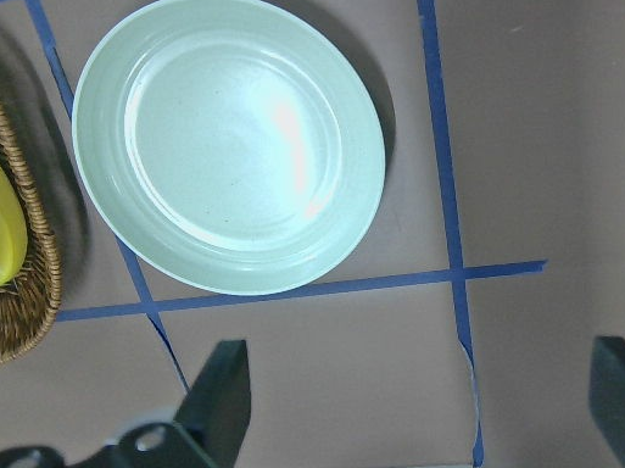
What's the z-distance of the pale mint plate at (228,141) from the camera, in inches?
The camera is 14.6in from the pale mint plate at (228,141).
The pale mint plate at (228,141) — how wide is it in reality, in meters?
Best guess: 0.195m.
